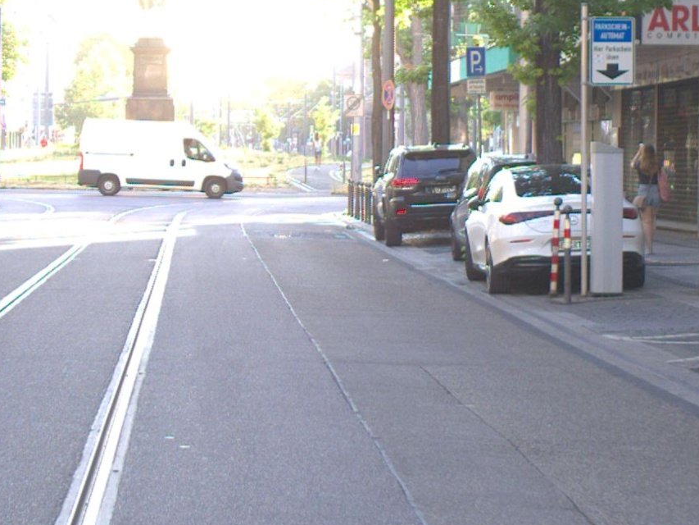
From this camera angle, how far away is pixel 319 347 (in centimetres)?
2242

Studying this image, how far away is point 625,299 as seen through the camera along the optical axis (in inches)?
1216

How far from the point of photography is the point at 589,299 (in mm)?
30724

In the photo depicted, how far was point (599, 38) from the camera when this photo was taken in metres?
38.3

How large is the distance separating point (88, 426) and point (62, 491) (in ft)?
10.1

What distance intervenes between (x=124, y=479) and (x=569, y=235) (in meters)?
19.5

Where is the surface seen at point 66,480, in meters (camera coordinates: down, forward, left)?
(1.00, 12.99, 1.31)

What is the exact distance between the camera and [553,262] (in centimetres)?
3254

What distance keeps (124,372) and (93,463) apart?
5.77m

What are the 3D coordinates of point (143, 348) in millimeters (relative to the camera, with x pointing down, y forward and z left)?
(657, 21633, 1587)

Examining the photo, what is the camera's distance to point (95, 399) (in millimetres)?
17364

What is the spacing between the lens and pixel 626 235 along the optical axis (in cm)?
3105

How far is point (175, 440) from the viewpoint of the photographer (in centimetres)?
1475

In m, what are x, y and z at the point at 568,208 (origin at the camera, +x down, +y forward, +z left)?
(-0.62, 32.43, -2.51)

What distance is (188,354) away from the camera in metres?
21.2
